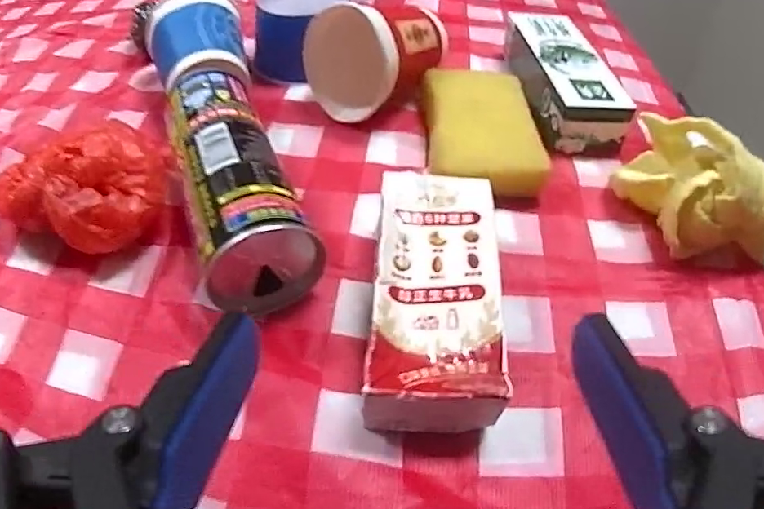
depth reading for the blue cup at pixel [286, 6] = 13 in
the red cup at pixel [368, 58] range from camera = 11 in
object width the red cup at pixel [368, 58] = 4 in
